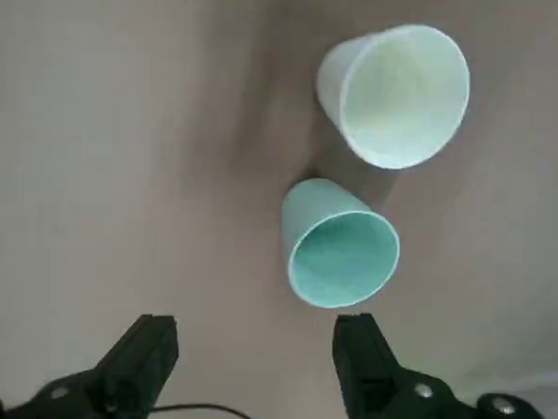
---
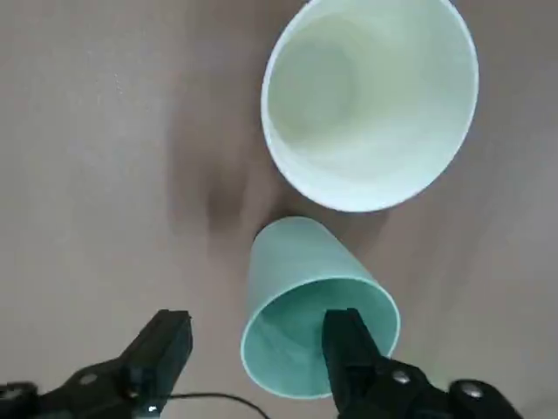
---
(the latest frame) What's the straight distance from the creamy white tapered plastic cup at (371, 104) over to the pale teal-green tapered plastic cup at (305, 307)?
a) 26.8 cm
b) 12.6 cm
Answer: b
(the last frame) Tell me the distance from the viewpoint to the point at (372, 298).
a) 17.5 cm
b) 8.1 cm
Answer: a
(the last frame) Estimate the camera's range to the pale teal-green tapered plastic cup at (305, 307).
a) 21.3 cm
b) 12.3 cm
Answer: a
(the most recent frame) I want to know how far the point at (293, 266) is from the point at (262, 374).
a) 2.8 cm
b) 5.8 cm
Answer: b
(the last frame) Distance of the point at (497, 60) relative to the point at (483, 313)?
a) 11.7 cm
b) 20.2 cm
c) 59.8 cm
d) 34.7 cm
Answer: b
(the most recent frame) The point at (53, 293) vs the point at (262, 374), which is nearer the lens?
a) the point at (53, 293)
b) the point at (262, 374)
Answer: b
